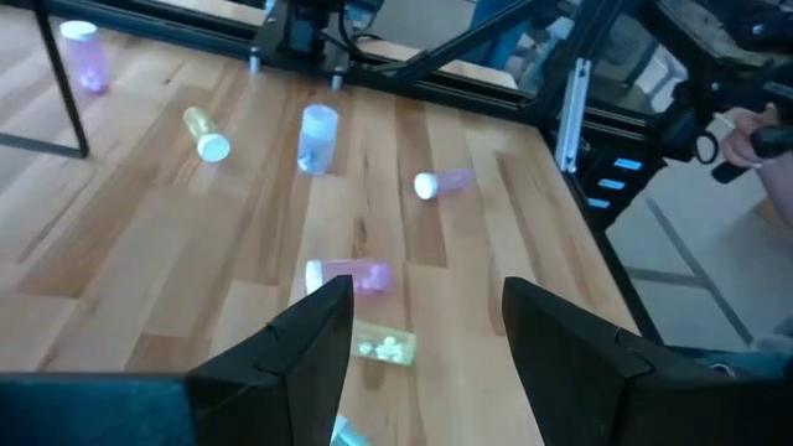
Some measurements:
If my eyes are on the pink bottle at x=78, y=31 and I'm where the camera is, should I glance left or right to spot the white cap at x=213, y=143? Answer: Right.
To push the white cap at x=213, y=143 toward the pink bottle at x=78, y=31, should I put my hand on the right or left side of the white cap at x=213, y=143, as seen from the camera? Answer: Right.
